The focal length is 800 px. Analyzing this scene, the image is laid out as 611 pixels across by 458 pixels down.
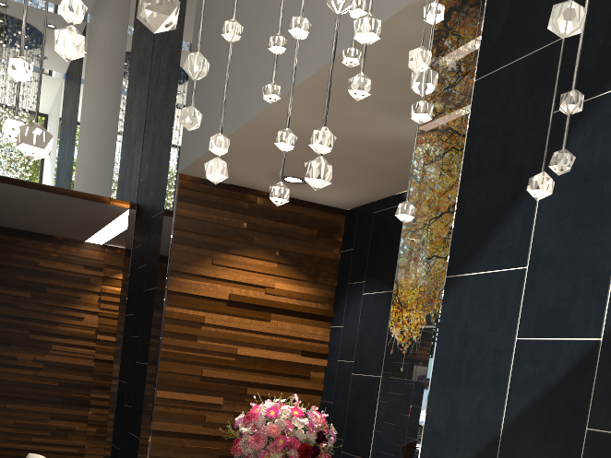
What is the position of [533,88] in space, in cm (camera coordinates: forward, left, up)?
(225, -58, 34)

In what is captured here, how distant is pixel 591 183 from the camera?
1959 millimetres

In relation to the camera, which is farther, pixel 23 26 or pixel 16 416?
pixel 16 416

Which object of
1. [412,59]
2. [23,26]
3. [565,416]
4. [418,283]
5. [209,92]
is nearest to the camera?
[412,59]

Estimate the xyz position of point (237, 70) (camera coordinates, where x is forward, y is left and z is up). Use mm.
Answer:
(4812, 377, 832)

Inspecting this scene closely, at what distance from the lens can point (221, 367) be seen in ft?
18.8

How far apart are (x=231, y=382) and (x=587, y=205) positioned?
13.5 ft

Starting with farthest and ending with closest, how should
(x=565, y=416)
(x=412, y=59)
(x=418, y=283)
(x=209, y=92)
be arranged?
1. (x=209, y=92)
2. (x=418, y=283)
3. (x=565, y=416)
4. (x=412, y=59)

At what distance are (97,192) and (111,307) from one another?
3.09m

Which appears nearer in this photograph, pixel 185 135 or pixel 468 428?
pixel 468 428

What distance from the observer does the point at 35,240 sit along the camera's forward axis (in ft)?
31.0

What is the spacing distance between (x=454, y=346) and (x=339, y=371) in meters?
3.59

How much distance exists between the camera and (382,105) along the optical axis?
13.1ft

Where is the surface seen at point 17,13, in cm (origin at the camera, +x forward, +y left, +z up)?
(684, 224, 160)

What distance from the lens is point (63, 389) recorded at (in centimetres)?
933

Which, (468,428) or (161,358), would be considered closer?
(468,428)

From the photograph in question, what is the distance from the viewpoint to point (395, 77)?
3.66 m

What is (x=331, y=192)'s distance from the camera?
5755 millimetres

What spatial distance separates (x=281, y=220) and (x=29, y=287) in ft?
14.8

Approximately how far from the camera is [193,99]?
1571 millimetres

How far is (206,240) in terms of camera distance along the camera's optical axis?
579cm

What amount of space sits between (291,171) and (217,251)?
854 mm

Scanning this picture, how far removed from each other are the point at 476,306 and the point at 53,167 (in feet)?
17.2
